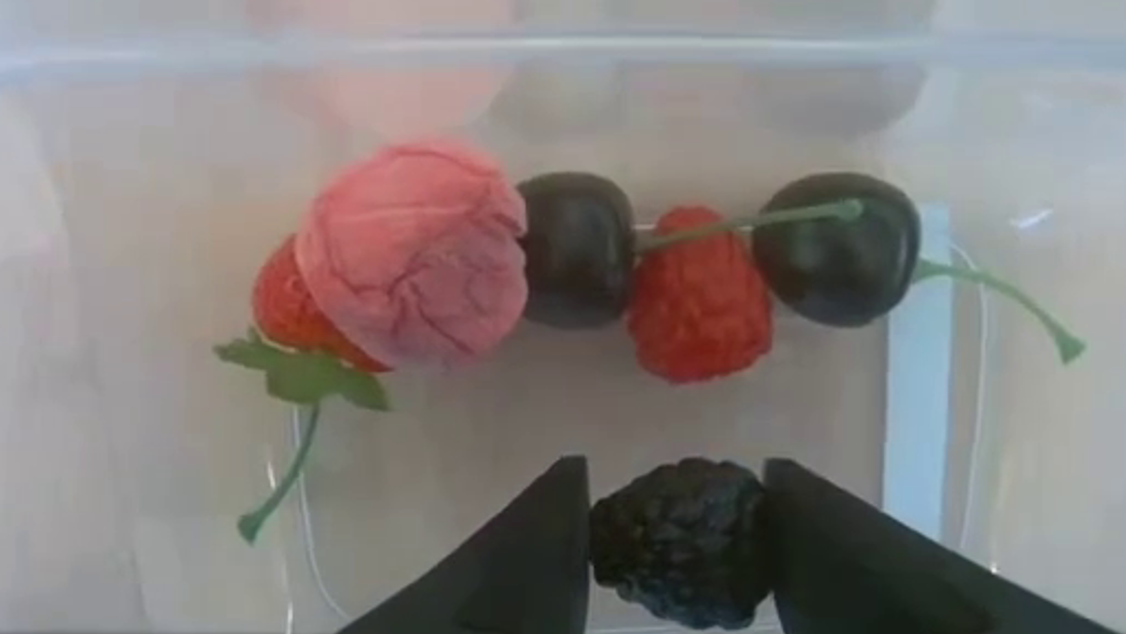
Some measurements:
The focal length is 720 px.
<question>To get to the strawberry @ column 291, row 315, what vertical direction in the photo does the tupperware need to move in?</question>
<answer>up</answer>
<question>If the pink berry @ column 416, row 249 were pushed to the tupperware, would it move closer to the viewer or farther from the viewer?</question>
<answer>farther</answer>
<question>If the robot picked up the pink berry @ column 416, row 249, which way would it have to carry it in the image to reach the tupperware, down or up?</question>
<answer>down</answer>
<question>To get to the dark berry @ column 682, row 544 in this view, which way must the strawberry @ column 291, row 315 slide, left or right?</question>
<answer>right</answer>
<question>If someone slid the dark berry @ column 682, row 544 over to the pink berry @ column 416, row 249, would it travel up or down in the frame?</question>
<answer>up</answer>
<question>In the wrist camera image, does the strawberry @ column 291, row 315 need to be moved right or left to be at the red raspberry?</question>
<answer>right</answer>
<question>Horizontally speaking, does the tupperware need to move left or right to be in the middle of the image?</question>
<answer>right</answer>
